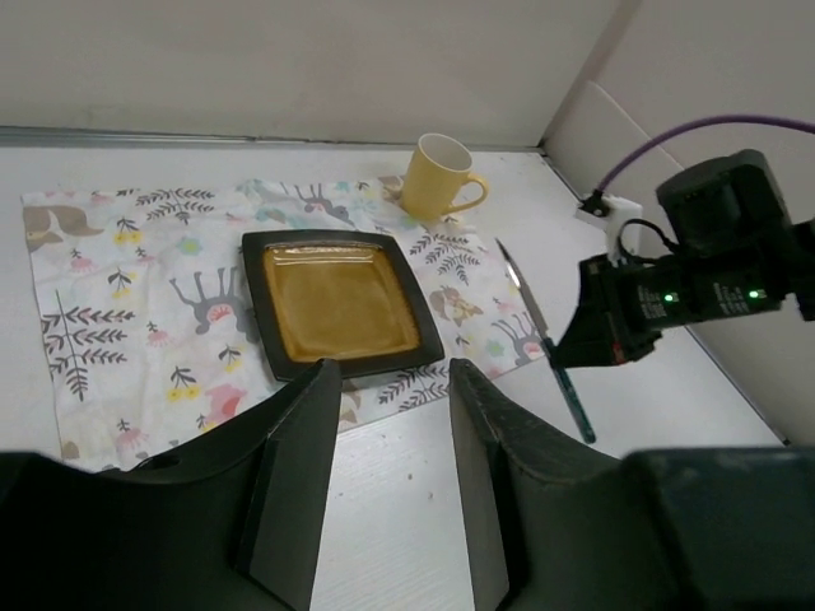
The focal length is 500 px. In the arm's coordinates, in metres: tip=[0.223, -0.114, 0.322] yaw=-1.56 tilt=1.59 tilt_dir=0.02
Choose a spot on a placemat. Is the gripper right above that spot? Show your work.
Placemat: pixel (154, 350)
Going straight down, the gripper lands at: (259, 588)
Error right in the picture: about -0.132 m
Error up in the picture: about 0.187 m
Picture right, in the arm's axes = (cos(yaw), sin(yaw)) = (cos(-1.56), sin(-1.56)) = (0.011, -1.000)
Picture up, in the arm's axes = (-sin(yaw), cos(yaw)) = (1.000, 0.011)
Move = error right * picture right + error up * picture up = -0.132 * (0.011, -1.000) + 0.187 * (1.000, 0.011) = (0.186, 0.134) m
Target = tip + move = (0.223, -0.114) + (0.186, 0.134) = (0.409, 0.020) m
Distance to move = sqrt(0.186^2 + 0.134^2) = 0.229 m
Lined up (within 0.02 m)? 0.229 >= 0.02, so no
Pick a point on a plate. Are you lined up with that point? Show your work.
Plate: pixel (338, 295)
Going straight down, the gripper lands at: (259, 588)
Error right in the picture: about 0.030 m
Error up in the picture: about 0.304 m
Picture right, in the arm's axes = (cos(yaw), sin(yaw)) = (cos(-1.56), sin(-1.56)) = (0.011, -1.000)
Picture up, in the arm's axes = (-sin(yaw), cos(yaw)) = (1.000, 0.011)
Move = error right * picture right + error up * picture up = 0.030 * (0.011, -1.000) + 0.304 * (1.000, 0.011) = (0.304, -0.027) m
Target = tip + move = (0.223, -0.114) + (0.304, -0.027) = (0.527, -0.141) m
Distance to move = sqrt(0.304^2 + (-0.027)^2) = 0.305 m
Lined up (within 0.02 m)? 0.305 >= 0.02, so no
